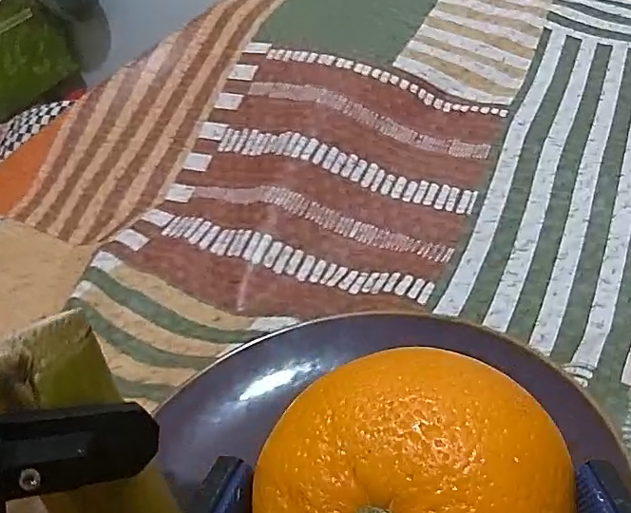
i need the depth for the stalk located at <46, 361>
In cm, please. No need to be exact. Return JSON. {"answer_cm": 13}
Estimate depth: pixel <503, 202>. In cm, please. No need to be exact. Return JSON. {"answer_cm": 31}
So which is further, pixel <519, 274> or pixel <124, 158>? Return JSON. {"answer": "pixel <124, 158>"}
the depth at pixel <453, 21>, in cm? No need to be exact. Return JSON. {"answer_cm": 41}
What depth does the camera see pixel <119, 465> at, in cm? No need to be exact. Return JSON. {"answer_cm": 13}
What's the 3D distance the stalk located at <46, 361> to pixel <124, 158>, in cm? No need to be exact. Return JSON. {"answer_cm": 30}
